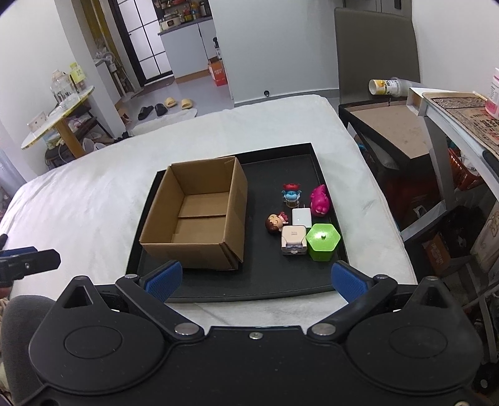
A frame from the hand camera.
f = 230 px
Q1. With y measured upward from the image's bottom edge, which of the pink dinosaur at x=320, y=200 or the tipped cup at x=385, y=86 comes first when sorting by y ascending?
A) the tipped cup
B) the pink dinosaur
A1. B)

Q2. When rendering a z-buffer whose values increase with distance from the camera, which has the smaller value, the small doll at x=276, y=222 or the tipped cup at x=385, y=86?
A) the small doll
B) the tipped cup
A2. A)

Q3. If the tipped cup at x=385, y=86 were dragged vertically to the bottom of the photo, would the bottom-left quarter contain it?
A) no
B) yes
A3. A)

